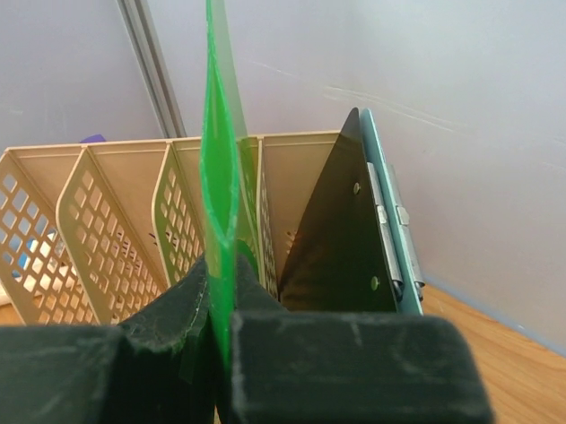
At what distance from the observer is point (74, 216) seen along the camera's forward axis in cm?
30.4

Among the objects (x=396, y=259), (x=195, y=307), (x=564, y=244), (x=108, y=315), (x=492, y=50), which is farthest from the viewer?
(x=564, y=244)

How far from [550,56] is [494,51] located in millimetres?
36

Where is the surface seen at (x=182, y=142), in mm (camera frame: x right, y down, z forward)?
(-89, -62, 331)

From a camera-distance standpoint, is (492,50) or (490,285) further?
(490,285)

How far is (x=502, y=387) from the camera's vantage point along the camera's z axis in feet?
1.50

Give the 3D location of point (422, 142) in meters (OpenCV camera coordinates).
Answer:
(0.140, -0.071, 0.406)

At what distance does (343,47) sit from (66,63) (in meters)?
0.38

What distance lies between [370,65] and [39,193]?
358mm

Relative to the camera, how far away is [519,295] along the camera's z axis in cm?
46.2

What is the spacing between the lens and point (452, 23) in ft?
1.05

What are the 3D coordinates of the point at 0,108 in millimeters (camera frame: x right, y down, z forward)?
(-366, -134, 459)

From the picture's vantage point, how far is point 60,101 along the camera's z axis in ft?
1.71

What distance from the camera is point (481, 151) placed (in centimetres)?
37.7

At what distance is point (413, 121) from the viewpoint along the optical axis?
1.304ft

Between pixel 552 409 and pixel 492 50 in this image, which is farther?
pixel 552 409

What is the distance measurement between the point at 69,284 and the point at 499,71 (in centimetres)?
47.3

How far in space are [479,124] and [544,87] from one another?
0.06 meters

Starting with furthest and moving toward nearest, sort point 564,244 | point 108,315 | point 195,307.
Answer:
1. point 564,244
2. point 108,315
3. point 195,307

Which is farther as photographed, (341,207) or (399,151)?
(399,151)

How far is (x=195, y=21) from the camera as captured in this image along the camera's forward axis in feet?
1.58

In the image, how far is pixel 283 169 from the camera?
34.5 centimetres

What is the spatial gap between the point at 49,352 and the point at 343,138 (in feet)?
0.96
